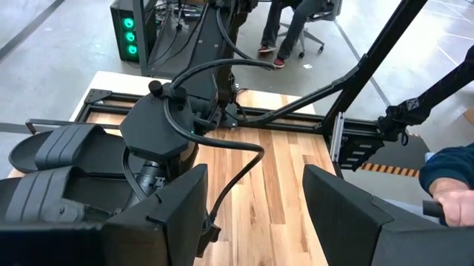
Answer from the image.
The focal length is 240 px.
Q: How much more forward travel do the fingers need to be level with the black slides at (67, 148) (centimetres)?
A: 25.1cm.
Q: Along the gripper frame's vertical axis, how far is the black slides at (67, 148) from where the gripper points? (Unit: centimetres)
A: Down by 9.3cm.
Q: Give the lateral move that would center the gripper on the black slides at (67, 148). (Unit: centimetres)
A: Left by 28.5cm.
